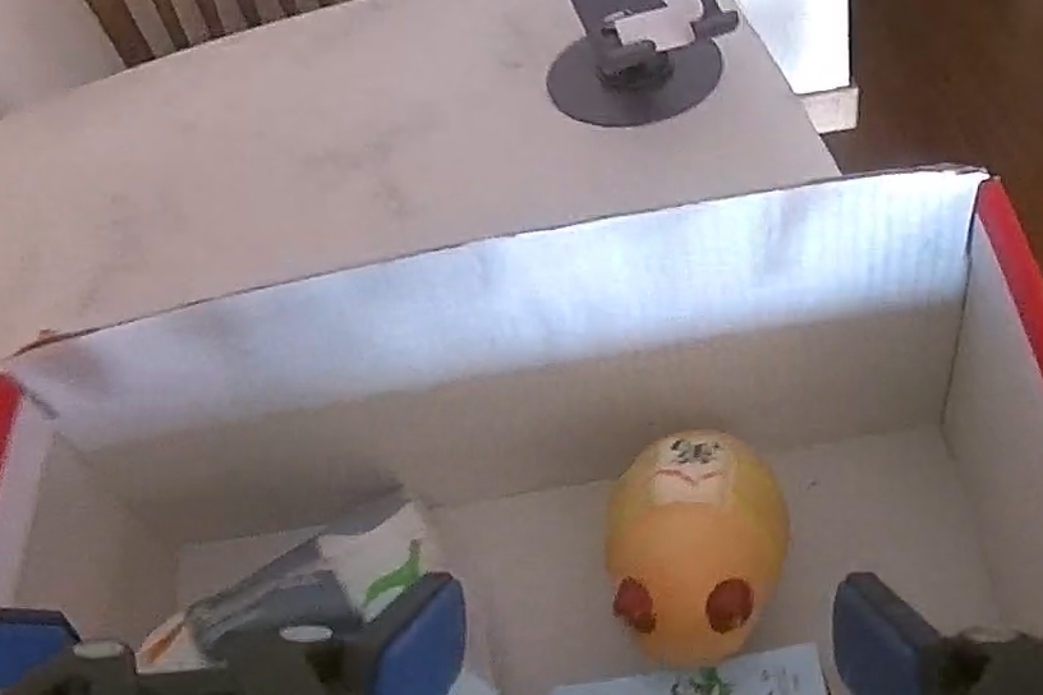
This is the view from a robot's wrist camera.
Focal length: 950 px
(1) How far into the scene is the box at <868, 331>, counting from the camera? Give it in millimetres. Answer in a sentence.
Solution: The distance between the lens and the box at <868, 331> is 260 mm.
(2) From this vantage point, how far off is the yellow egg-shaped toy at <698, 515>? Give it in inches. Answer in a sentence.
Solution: The estimated depth of the yellow egg-shaped toy at <698, 515> from the camera is 8.7 in.
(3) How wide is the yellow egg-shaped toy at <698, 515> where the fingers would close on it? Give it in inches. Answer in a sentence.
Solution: The yellow egg-shaped toy at <698, 515> measures 1.7 in across.
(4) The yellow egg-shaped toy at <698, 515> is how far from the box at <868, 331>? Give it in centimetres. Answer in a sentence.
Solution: The straight-line distance between the box at <868, 331> and the yellow egg-shaped toy at <698, 515> is 7.7 cm.
